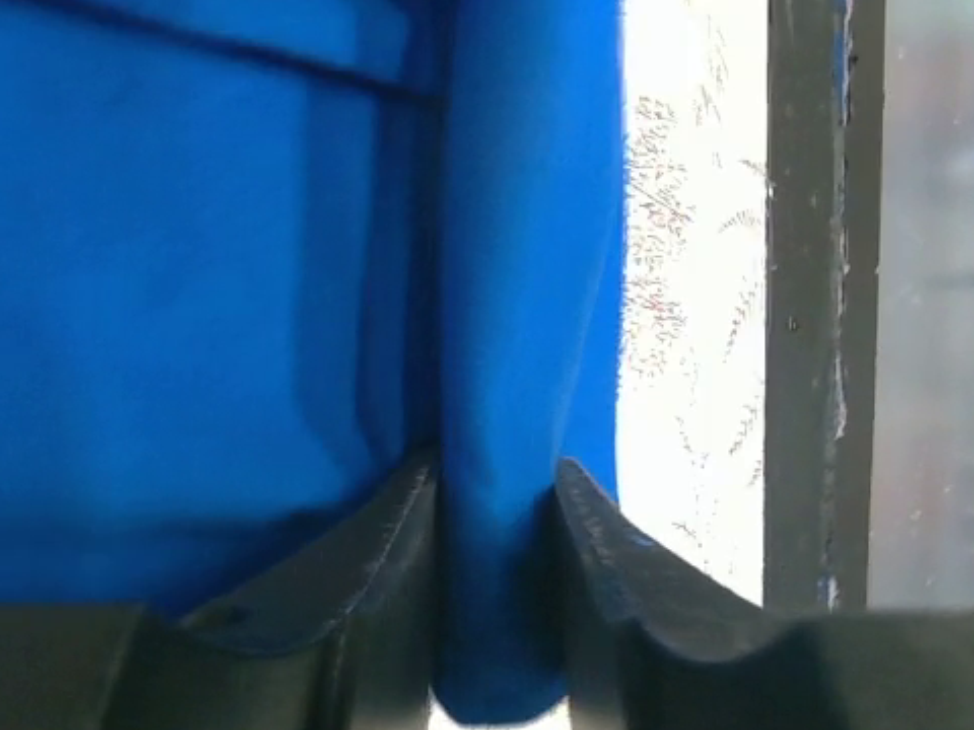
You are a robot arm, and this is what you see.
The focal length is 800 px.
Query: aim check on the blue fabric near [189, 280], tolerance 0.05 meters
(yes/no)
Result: No.
